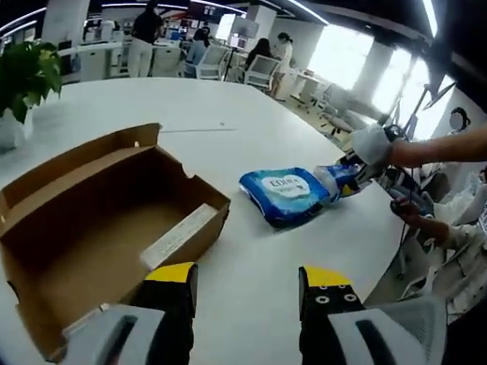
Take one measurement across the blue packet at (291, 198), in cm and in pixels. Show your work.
True size ≈ 12.9 cm
Endpoints: (270, 170), (307, 219)
Size in the image = sqrt((307 - 270)^2 + (219 - 170)^2) = 61 px
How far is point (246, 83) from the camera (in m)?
2.756
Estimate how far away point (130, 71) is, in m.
2.024
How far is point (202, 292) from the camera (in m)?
0.219
